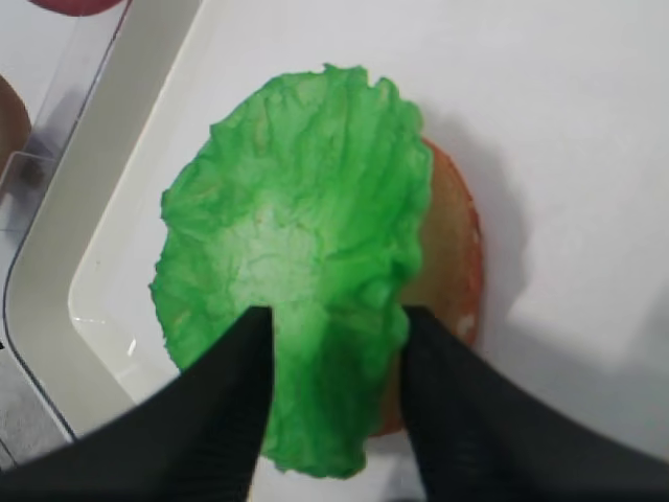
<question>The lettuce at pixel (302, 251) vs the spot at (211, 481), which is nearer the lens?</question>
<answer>spot at (211, 481)</answer>
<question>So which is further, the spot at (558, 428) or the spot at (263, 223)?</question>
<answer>spot at (263, 223)</answer>
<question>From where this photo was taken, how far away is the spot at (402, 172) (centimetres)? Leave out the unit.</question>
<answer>11.3</answer>
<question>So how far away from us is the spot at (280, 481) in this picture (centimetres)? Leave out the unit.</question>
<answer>17.9</answer>
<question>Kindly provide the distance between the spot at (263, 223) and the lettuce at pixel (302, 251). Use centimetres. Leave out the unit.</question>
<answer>1.4</answer>
